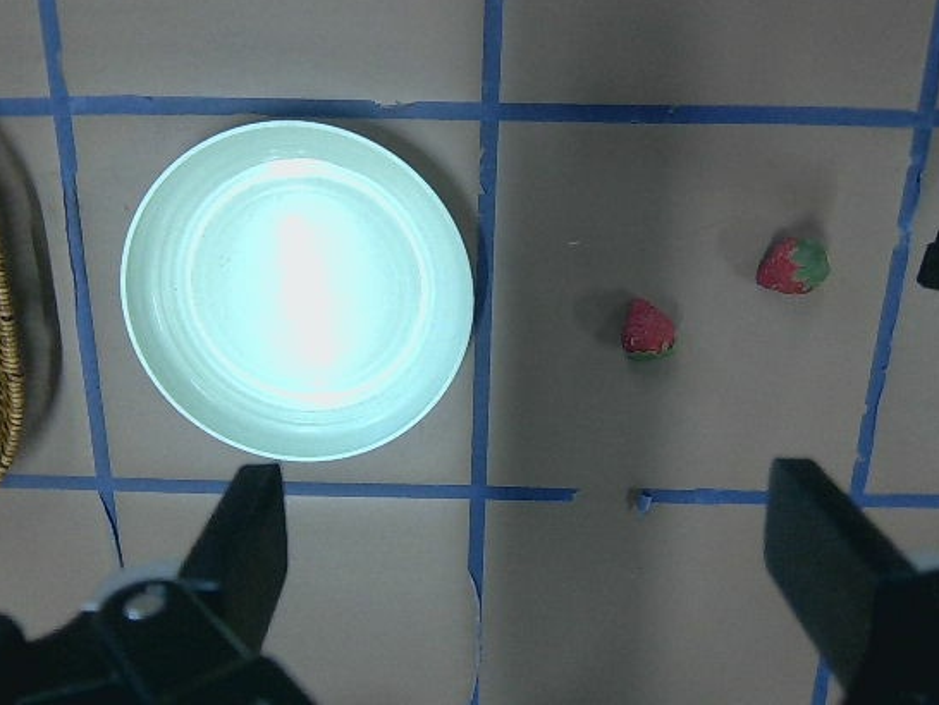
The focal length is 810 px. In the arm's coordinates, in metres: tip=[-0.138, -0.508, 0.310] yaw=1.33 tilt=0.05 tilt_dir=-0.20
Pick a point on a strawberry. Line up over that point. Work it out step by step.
Strawberry: at (793, 267)
Where the gripper would land: (497, 218)
Offset right in the picture ≈ 0.159 m
Offset up in the picture ≈ -0.024 m
Picture right, in the arm's axes = (cos(yaw), sin(yaw)) = (cos(1.33), sin(1.33)) = (0.238, 0.971)
Picture up, in the arm's axes = (-sin(yaw), cos(yaw)) = (-0.971, 0.238)
Move = offset right * picture right + offset up * picture up = 0.159 * (0.238, 0.971) + (-0.024) * (-0.971, 0.238) = (0.061, 0.149) m
Target = tip + move = (-0.138, -0.508) + (0.061, 0.149) = (-0.077, -0.359) m
Distance to move = sqrt(0.061^2 + 0.149^2) = 0.161 m
Lined up already (within 0.02 m)? 0.161 >= 0.02, so no
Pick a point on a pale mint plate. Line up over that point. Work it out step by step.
Pale mint plate: at (298, 296)
Where the gripper would land: (497, 218)
Offset right in the picture ≈ -0.116 m
Offset up in the picture ≈ -0.044 m
Picture right, in the arm's axes = (cos(yaw), sin(yaw)) = (cos(1.33), sin(1.33)) = (0.238, 0.971)
Picture up, in the arm's axes = (-sin(yaw), cos(yaw)) = (-0.971, 0.238)
Move = offset right * picture right + offset up * picture up = -0.116 * (0.238, 0.971) + (-0.044) * (-0.971, 0.238) = (0.015, -0.123) m
Target = tip + move = (-0.138, -0.508) + (0.015, -0.123) = (-0.123, -0.631) m
Distance to move = sqrt(0.015^2 + (-0.123)^2) = 0.124 m
Lined up already (within 0.02 m)? 0.124 >= 0.02, so no
